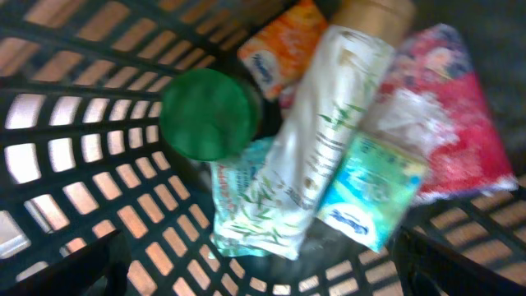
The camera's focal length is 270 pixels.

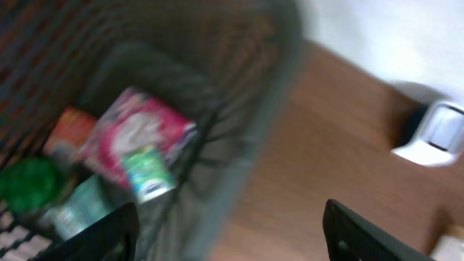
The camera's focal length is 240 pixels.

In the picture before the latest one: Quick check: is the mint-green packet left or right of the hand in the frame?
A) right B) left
A) right
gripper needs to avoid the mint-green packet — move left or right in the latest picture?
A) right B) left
A) right
